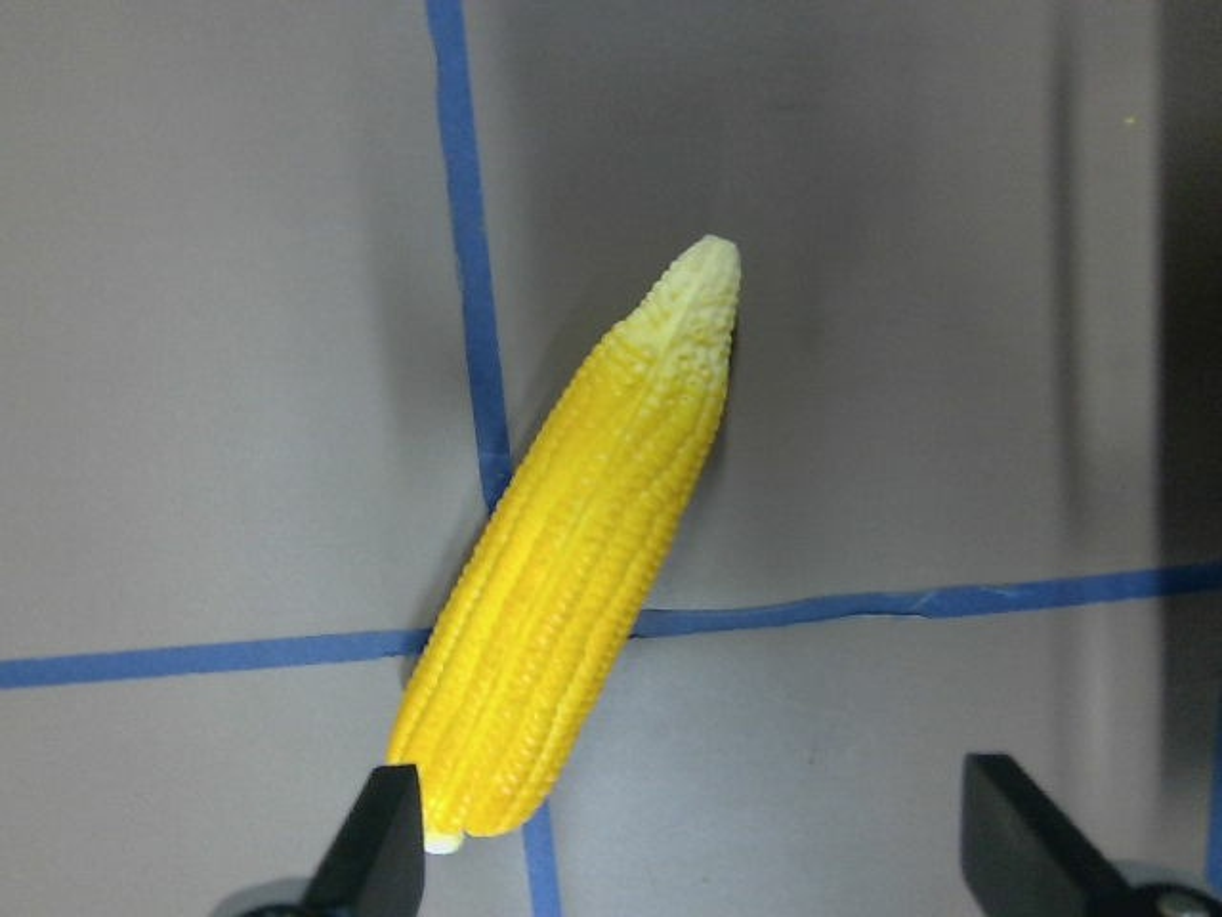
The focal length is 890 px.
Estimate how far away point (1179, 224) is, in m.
0.275
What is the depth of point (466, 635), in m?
0.256
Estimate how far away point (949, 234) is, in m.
0.273
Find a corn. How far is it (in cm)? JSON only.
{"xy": [548, 593], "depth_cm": 24.6}
